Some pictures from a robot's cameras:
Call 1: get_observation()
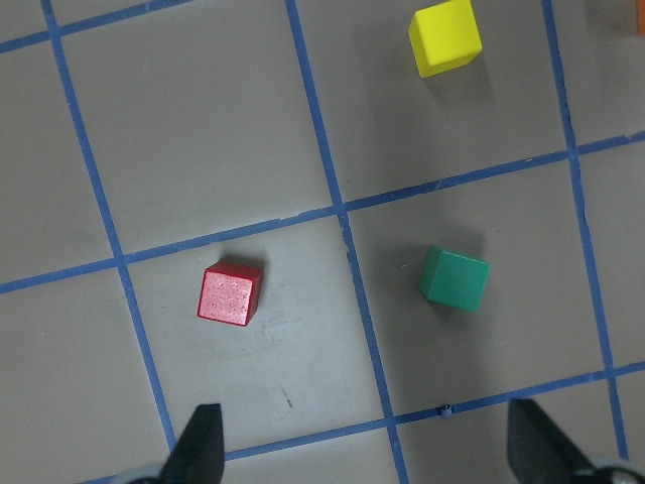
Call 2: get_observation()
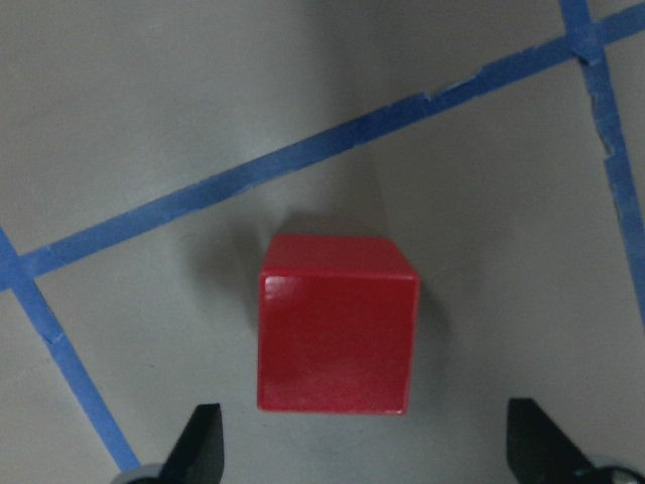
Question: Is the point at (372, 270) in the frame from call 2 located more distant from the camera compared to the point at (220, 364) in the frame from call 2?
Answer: no

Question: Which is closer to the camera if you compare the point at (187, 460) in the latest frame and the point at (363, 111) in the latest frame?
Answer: the point at (187, 460) in the latest frame

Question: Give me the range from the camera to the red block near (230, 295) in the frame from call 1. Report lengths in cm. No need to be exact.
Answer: approx. 44 cm

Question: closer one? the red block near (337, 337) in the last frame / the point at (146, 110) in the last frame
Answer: the red block near (337, 337) in the last frame

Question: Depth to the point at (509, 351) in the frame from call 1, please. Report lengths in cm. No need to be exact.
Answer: approx. 49 cm

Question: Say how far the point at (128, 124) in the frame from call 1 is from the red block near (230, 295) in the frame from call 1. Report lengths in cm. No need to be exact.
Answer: approx. 20 cm

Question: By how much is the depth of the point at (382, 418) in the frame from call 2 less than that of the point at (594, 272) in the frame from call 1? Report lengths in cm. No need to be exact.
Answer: 27 cm

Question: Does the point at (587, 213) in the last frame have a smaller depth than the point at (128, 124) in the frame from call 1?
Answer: yes

